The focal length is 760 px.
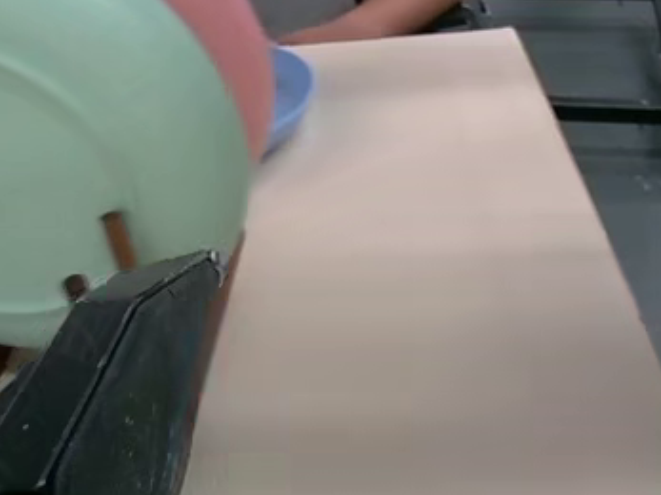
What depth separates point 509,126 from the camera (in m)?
0.475

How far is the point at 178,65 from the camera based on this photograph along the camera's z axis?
9.86 inches

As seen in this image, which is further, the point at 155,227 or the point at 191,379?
the point at 155,227

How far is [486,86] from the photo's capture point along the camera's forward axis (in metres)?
0.526

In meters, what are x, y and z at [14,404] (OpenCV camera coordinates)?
(-0.028, 0.014, 0.070)

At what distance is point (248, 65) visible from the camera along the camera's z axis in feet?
1.136

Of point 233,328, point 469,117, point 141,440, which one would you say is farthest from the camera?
point 469,117

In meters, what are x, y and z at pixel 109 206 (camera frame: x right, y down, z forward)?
(-0.072, -0.014, 0.257)

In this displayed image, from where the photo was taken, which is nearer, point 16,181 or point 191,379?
point 191,379

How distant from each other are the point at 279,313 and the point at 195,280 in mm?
256

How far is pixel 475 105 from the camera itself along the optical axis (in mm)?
502

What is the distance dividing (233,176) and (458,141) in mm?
225

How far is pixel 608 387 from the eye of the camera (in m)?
0.293

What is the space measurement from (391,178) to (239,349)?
15.3 cm

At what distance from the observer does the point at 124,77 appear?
24.1 cm

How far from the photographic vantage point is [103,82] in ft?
0.782

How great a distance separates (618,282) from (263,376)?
0.169 metres

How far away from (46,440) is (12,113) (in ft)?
0.654

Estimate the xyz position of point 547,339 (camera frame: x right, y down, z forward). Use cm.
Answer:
(9.5, 4.0, 31.9)

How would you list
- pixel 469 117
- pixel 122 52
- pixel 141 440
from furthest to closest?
pixel 469 117 > pixel 122 52 > pixel 141 440

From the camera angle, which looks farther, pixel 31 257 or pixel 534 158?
pixel 534 158

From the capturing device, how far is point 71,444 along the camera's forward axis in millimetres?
65

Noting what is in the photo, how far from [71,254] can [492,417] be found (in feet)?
0.544
